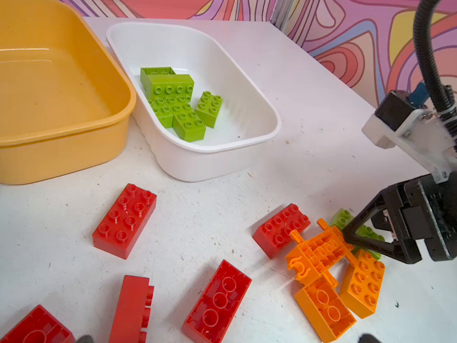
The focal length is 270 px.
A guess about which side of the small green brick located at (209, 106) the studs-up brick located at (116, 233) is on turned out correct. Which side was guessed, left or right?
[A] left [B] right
A
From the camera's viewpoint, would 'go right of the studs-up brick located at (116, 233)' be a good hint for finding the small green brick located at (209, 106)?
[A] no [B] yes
B
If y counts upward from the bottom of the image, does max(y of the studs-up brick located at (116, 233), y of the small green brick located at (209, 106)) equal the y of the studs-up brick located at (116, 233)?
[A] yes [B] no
B
